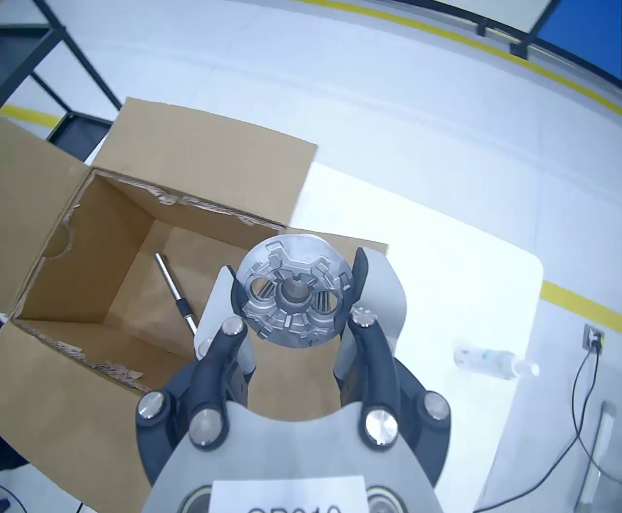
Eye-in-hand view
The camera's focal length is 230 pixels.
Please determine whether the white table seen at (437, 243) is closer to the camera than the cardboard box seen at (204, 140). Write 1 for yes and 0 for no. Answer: 0
